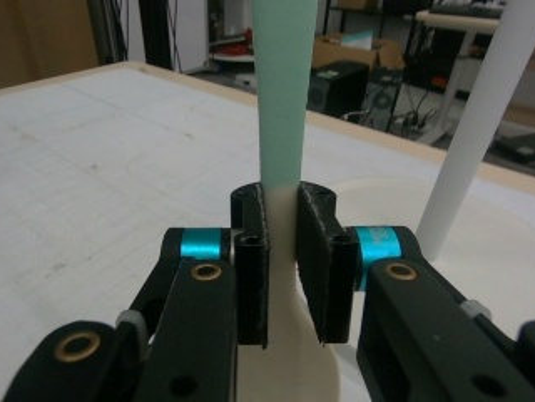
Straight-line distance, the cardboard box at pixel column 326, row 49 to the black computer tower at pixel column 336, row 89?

37.1 in

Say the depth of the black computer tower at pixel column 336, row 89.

64.3 in

